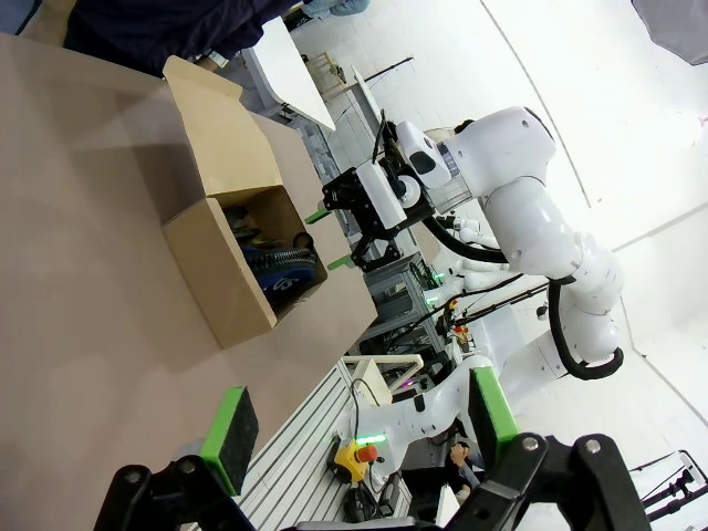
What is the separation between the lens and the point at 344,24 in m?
4.14

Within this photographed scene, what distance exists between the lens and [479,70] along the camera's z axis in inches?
150.65

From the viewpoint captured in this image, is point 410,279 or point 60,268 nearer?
point 60,268

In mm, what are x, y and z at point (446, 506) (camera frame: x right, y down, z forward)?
(294, 749, 1109)

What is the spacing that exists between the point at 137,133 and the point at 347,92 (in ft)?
12.65

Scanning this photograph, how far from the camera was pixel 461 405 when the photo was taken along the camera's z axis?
934mm

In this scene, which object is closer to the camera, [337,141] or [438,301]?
[438,301]

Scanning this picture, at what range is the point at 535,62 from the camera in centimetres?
360.8

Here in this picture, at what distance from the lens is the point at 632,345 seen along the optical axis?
3.82m

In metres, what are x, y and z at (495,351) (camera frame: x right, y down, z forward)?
(0.967, 0.547, 2.609)

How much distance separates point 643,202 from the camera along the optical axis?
138.38 inches

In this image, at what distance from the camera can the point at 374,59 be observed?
4140mm

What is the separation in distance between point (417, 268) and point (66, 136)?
259.6 centimetres

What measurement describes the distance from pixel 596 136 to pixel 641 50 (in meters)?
1.26

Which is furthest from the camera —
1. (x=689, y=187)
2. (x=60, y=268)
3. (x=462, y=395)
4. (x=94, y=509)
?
(x=689, y=187)

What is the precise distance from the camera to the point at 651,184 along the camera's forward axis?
3434mm

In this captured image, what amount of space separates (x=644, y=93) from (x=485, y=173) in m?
4.46

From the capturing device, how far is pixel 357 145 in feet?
13.59

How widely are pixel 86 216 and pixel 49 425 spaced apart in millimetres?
226

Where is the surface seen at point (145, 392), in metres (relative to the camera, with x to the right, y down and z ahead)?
(-0.215, 0.124, 0.362)

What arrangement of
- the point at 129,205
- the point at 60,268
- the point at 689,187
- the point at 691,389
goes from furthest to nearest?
the point at 689,187
the point at 691,389
the point at 129,205
the point at 60,268

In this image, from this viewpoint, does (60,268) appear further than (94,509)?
Yes

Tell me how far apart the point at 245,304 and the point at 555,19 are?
4685 millimetres
